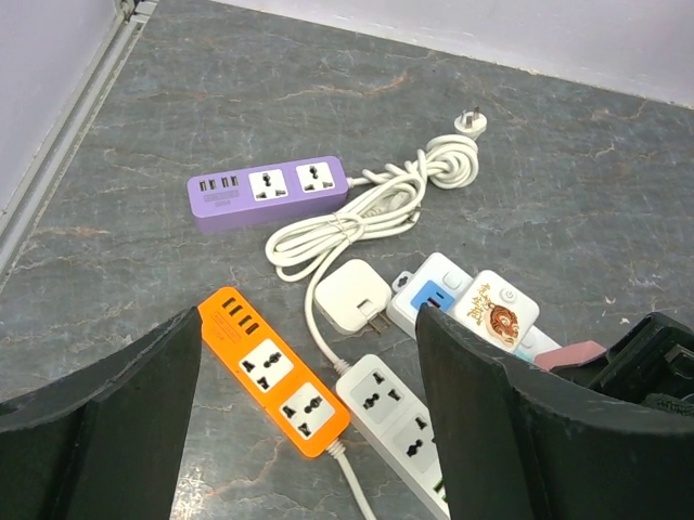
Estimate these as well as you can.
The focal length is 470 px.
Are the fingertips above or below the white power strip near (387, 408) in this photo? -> above
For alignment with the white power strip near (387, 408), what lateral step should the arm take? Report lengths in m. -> 0.060 m right
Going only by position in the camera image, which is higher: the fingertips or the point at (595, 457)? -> the fingertips
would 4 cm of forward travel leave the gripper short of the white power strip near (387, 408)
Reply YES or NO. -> YES
